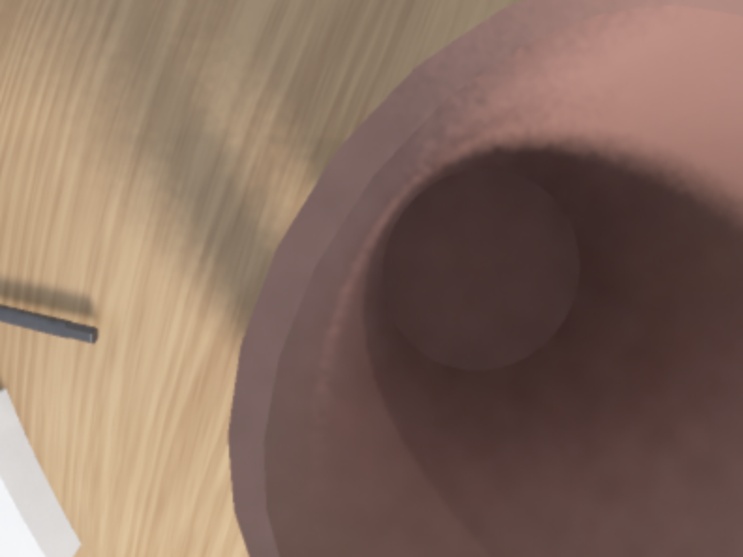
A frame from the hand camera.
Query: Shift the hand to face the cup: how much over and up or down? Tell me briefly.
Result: Roughly 6.7cm right and 3.6cm up.
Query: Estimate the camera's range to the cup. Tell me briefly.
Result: Somewhere near 12.2cm.
